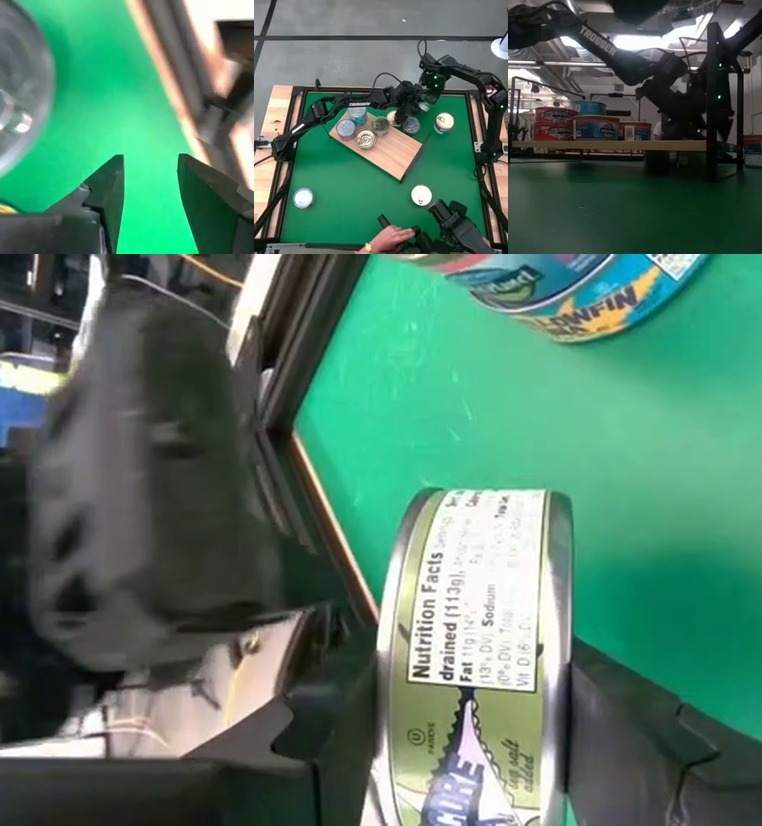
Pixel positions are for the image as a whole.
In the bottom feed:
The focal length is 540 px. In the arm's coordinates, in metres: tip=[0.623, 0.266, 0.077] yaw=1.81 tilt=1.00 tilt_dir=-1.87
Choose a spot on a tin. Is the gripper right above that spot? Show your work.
Tin: pixel (473, 669)
Spot straight below the gripper: (672, 636)
Offset right in the picture: about 0.017 m (measured in the arm's xy plane; from this camera angle, the point appears left of the landing spot)
Offset up in the picture: about -0.002 m
Picture right, in the arm's axes = (cos(yaw), sin(yaw)) = (cos(1.81), sin(1.81)) = (-0.237, 0.972)
Picture up, in the arm's axes = (-sin(yaw), cos(yaw)) = (-0.972, -0.237)
Move = offset right * picture right + offset up * picture up = 0.017 * (-0.237, 0.972) + (-0.002) * (-0.972, -0.237) = (-0.002, 0.017) m
New position = tip + move = (0.623, 0.266) + (-0.002, 0.017) = (0.621, 0.283) m
Distance to move = sqrt((-0.002)^2 + 0.017^2) = 0.017 m
Lined up (within 0.02 m)? 0.017 < 0.02, so yes
